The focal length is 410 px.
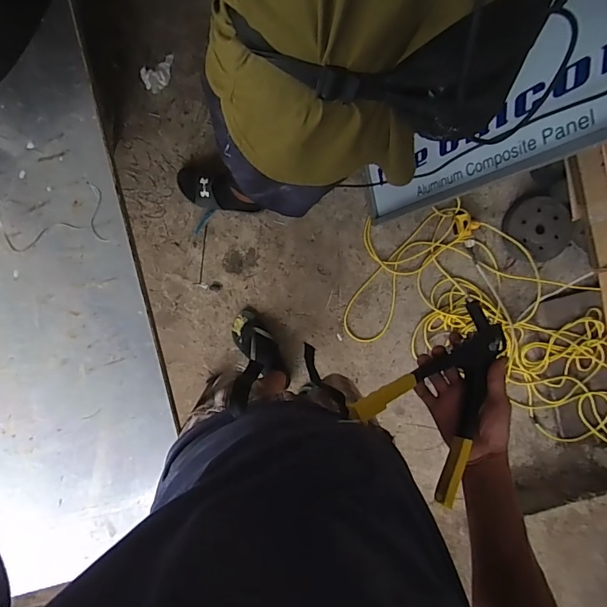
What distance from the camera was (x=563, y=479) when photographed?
1.46m

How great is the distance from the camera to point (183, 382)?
134.8 centimetres

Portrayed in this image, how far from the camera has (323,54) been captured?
338 millimetres

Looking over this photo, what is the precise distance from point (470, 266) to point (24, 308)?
129.5 cm

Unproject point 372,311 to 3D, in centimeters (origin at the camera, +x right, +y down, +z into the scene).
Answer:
(23.4, 2.7, 140.1)

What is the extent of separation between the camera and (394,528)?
1.078 feet

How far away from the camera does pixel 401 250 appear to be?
1392 millimetres

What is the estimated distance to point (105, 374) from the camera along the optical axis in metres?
0.59

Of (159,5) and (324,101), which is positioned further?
(159,5)

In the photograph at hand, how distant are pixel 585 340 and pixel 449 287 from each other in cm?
49.4

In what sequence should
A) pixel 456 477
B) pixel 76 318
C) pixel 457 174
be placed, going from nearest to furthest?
pixel 456 477
pixel 76 318
pixel 457 174

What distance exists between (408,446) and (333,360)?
39.8cm

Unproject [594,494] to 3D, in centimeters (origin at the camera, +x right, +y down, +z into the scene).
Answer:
(94.9, 62.4, 136.9)

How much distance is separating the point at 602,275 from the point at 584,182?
270 mm

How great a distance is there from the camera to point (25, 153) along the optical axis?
57.0 centimetres

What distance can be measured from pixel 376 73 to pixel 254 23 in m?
0.12

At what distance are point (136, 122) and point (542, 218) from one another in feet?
4.43

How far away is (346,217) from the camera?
1369mm

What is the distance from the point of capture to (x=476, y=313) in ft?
1.84

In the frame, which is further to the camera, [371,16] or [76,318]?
[76,318]

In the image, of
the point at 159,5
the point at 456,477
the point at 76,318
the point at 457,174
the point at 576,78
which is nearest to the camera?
the point at 456,477

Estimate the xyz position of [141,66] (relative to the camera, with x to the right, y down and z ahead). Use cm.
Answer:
(-50.6, -74.1, 127.4)

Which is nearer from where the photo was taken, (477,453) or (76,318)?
(477,453)
